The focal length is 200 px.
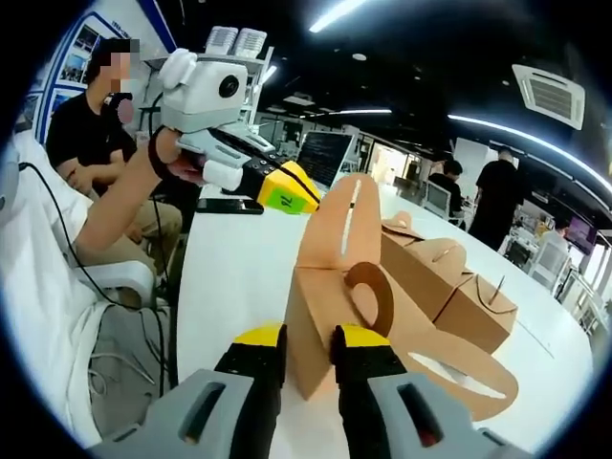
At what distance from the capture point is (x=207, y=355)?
0.474 ft

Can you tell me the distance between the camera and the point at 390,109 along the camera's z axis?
401.8cm

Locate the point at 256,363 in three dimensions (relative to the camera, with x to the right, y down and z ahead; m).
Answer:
(-0.022, 0.055, 0.068)

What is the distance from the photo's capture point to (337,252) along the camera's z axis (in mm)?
172

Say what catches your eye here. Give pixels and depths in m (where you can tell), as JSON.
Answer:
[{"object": "open brown paper box", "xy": [325, 306], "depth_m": 0.131}, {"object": "white table", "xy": [229, 278], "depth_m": 0.252}, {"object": "seated person", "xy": [85, 135]}, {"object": "dark phone", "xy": [229, 206], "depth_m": 0.464}]

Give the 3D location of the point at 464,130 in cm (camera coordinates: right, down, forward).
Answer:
(371.2, -243.9, 333.4)

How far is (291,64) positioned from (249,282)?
437.9 cm

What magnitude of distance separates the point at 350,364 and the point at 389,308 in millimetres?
55

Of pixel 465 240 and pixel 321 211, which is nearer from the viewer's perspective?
pixel 321 211

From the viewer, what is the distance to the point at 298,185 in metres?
0.162

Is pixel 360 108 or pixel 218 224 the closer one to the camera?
pixel 218 224

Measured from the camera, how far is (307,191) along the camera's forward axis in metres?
0.170

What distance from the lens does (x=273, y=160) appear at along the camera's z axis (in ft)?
0.553

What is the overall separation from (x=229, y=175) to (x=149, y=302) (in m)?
0.368

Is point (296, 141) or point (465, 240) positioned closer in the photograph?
point (465, 240)

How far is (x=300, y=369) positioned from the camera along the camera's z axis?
130 mm

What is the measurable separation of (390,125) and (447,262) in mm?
5739

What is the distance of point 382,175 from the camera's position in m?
5.187
